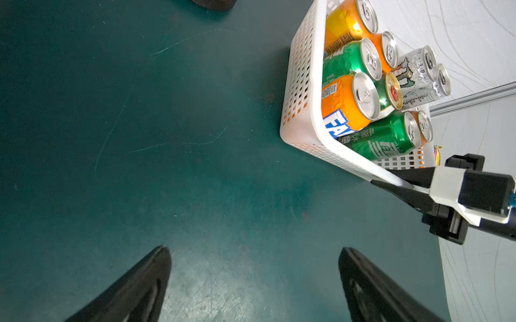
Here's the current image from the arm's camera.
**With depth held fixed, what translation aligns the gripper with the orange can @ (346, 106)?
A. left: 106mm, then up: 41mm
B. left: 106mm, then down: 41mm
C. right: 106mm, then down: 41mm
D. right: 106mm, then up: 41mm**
D. right: 106mm, then up: 41mm

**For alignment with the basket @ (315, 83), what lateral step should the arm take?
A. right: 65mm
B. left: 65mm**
A. right: 65mm

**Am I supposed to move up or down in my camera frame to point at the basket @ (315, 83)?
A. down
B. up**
B. up

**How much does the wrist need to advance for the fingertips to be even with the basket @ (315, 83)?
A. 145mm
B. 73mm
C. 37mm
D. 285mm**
A. 145mm

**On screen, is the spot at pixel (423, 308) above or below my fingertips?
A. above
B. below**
B. below

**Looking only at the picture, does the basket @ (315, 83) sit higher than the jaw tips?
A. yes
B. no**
A. yes

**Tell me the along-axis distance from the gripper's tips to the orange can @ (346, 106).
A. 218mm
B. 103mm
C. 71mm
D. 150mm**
D. 150mm

